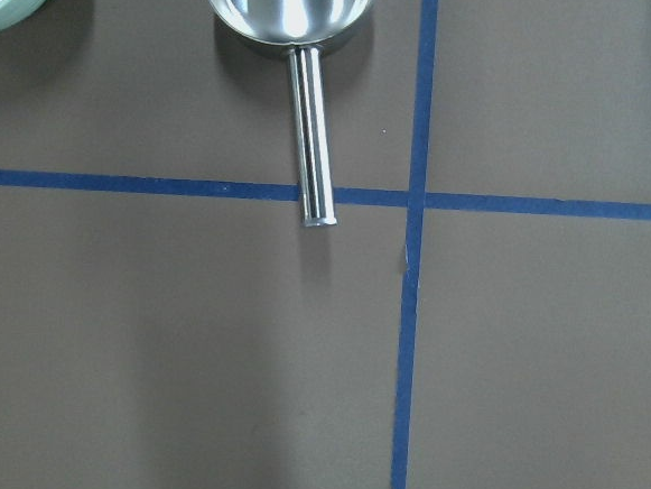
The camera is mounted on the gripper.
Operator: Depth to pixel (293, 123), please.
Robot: Roughly 315 mm from the viewpoint.
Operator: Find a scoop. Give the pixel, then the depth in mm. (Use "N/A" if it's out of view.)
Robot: (294, 1), 293 mm
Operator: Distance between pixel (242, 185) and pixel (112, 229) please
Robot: The distance is about 86 mm.
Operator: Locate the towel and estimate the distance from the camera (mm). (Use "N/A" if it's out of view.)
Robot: N/A
